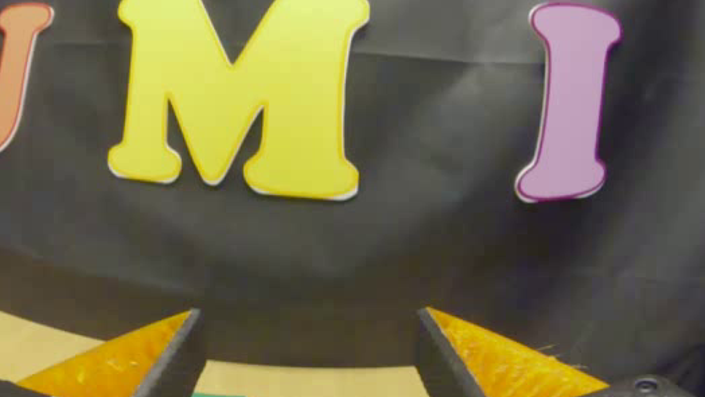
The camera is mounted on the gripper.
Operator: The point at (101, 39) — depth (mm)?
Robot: approx. 495 mm
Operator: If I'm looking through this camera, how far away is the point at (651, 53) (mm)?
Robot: approx. 539 mm
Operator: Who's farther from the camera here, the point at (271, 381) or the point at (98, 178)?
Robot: the point at (271, 381)
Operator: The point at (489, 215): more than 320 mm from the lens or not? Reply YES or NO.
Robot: YES
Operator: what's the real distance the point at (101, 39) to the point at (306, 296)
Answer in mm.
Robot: approx. 509 mm
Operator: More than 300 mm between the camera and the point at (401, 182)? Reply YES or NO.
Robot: YES
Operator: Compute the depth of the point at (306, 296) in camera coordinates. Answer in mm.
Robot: approx. 595 mm
